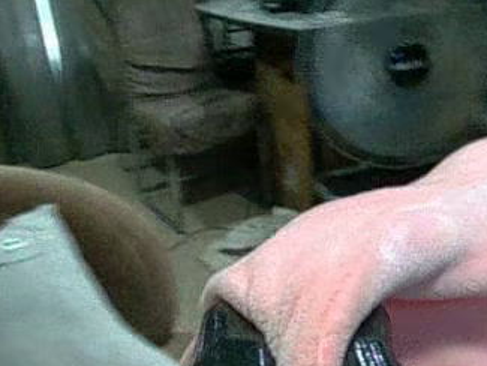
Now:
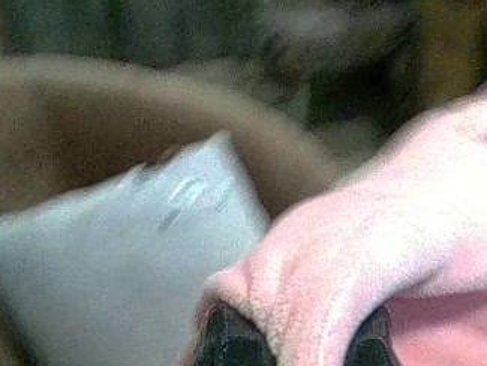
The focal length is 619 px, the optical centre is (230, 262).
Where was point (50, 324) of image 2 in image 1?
out of view
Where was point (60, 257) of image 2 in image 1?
out of view
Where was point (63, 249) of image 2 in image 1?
out of view
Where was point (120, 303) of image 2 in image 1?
out of view
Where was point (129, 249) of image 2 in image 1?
out of view
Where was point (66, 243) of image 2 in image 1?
out of view
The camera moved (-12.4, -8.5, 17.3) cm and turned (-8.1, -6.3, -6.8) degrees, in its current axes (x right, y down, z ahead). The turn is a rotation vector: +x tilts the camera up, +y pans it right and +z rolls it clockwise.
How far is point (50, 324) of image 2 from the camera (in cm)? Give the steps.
Match in image 1: out of view, so can't triangulate
Depth ~ 51.4 cm
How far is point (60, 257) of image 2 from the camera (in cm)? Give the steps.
Match in image 1: out of view, so can't triangulate
Depth ~ 52.8 cm
